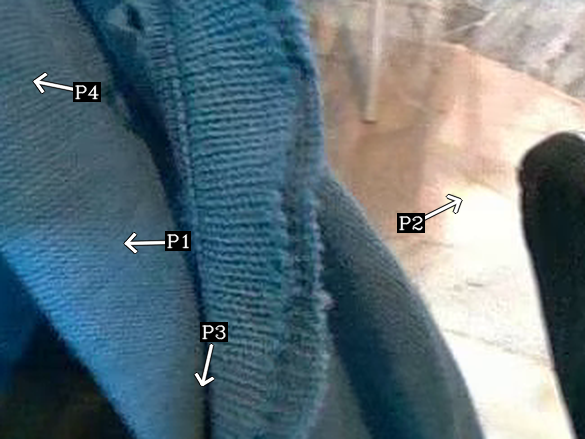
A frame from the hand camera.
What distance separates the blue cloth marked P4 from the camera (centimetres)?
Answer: ~6.4 cm
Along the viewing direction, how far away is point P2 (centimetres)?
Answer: ~95.3 cm
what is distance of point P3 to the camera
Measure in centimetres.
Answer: ~6.6 cm
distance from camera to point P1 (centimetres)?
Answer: ~6.5 cm
